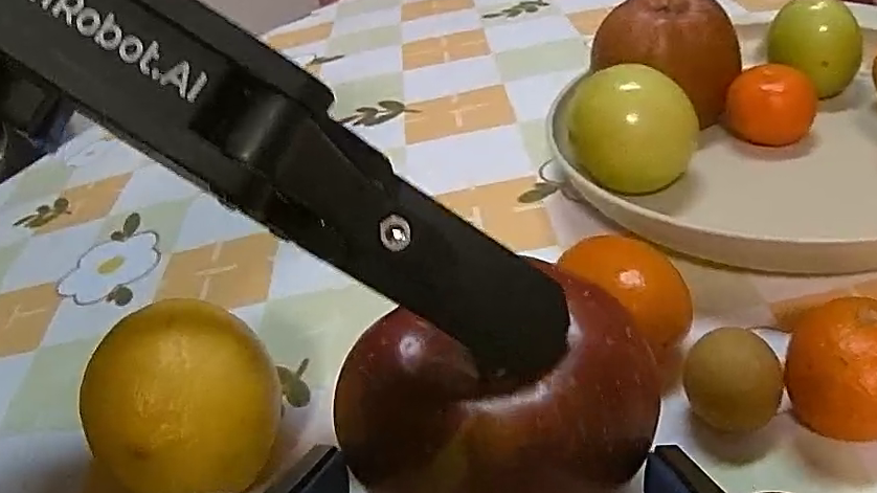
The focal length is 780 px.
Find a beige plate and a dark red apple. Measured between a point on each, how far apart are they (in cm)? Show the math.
Beige plate: at (839, 201), depth ≈ 26.1 cm
Dark red apple: at (677, 30), depth ≈ 29.2 cm
Difference across the image ≈ 8.7 cm
Depth difference = 29.2 - 26.1 = 3.1 cm
Straight-line distance = √(difference across the image² + depth difference²) = √(8.7² + 3.1²) = 9.2 cm
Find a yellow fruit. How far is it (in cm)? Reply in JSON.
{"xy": [182, 385], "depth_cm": 16.9}
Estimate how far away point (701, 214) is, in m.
0.27
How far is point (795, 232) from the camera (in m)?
0.25
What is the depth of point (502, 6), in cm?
54.5
